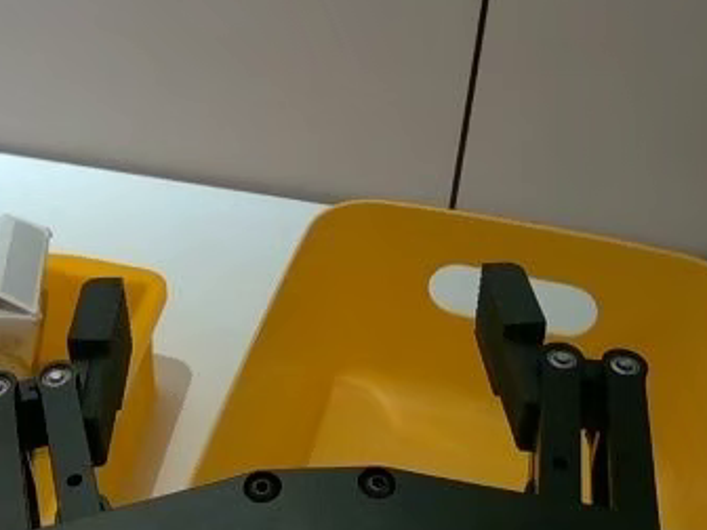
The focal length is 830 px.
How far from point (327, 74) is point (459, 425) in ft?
0.784

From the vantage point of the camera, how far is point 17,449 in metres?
0.141

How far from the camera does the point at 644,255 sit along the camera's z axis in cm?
40.3

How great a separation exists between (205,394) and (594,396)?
33.1 cm

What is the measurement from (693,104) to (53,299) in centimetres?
39.4

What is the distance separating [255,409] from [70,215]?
0.958 feet

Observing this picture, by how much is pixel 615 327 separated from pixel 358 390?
13.9 cm

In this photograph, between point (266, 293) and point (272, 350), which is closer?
point (272, 350)

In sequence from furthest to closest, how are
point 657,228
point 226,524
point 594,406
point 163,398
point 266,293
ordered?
point 657,228
point 266,293
point 163,398
point 594,406
point 226,524

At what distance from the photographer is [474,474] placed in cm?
43.9

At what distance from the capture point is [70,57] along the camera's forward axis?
560 millimetres

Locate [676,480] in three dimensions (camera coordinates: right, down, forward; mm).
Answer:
(153, 102, 425)

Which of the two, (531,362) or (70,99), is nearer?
(531,362)

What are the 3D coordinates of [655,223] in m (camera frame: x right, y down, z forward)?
(0.204, -0.029, 0.584)

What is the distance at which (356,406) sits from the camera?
462mm

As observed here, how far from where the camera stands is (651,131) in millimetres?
535

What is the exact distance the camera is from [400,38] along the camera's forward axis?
519mm

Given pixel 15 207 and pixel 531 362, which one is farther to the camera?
pixel 15 207

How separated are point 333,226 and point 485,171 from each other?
20.6 centimetres

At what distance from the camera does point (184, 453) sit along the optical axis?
1.418ft

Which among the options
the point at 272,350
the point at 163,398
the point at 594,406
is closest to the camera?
the point at 594,406

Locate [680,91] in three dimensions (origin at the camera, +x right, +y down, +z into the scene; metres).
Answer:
(0.198, -0.106, 0.514)

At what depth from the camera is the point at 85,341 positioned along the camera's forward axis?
16.0 centimetres
